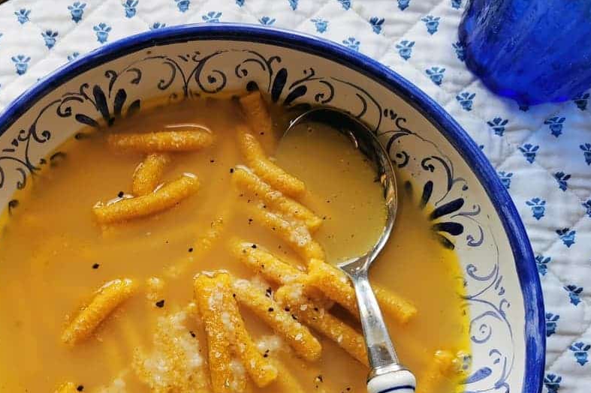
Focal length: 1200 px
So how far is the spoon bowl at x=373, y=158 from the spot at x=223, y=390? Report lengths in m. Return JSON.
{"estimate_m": 0.102}

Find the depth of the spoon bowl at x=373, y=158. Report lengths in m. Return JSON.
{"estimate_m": 0.439}

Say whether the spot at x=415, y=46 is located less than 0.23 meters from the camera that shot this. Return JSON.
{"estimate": false}

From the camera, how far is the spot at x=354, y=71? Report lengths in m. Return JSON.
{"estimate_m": 0.426}

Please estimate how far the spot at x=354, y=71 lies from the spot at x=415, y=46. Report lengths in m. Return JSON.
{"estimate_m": 0.055}

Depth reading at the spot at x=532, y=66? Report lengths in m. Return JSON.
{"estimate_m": 0.450}

